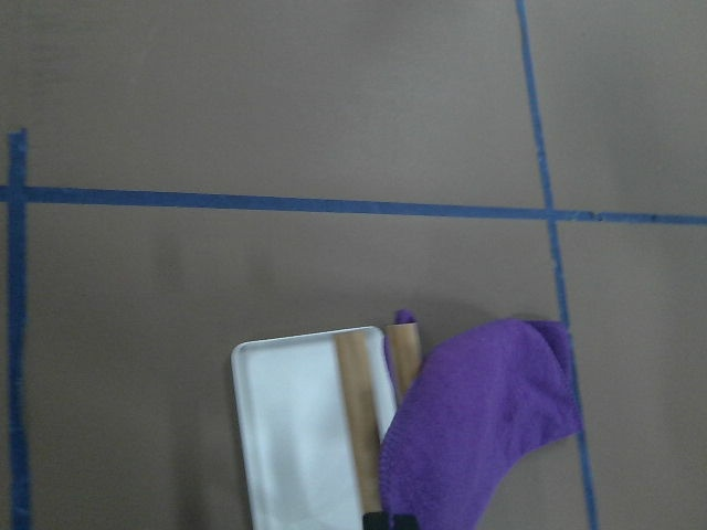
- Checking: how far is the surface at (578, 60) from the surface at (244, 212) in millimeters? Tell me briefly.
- 302 millimetres
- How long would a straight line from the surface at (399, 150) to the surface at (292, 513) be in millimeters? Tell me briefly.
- 240 millimetres
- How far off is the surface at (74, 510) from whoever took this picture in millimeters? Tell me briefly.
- It's about 263 millimetres away.
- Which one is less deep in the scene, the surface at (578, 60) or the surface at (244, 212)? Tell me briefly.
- The nearer one is the surface at (244, 212).
